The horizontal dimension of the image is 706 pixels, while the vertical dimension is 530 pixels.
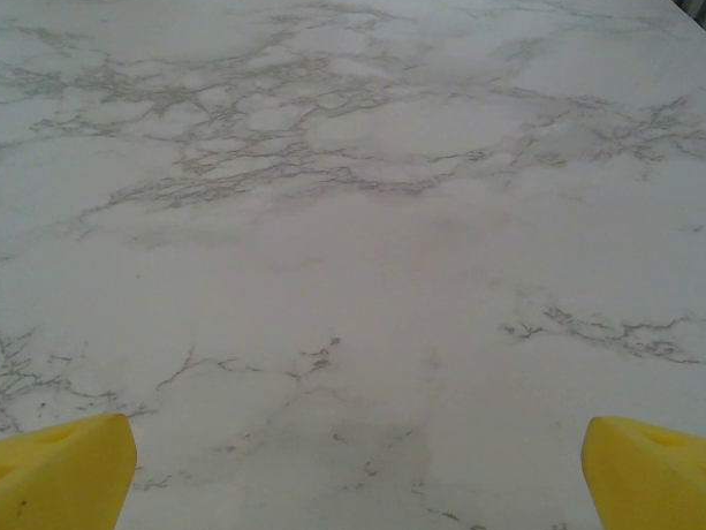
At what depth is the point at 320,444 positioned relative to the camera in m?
0.148

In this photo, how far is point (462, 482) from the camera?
0.140 metres

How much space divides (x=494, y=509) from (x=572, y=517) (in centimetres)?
2.3

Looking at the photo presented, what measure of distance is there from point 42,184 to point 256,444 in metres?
0.179

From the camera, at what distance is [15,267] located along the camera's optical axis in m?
0.195

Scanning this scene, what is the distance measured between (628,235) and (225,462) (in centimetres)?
19.1

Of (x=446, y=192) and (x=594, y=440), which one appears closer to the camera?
(x=594, y=440)

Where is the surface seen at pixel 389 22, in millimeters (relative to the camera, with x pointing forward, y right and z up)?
(338, 28, 182)

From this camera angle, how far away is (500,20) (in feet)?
1.115

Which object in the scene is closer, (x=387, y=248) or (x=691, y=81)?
(x=387, y=248)

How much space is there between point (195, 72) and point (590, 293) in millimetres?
267

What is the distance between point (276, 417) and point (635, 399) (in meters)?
0.124

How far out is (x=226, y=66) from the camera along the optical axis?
0.299 m

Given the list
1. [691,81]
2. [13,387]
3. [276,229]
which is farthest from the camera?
[691,81]

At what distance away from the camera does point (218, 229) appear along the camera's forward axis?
207 millimetres

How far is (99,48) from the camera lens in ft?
1.036

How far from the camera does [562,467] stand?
14.2cm

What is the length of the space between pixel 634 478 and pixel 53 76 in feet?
1.189

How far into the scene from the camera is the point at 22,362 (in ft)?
0.547

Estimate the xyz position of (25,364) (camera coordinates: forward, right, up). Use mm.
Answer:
(166, -121, -37)

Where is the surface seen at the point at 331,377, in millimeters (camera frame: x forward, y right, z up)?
(162, -8, -40)

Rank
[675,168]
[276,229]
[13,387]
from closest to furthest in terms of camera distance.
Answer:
[13,387] → [276,229] → [675,168]

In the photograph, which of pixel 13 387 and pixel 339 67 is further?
pixel 339 67
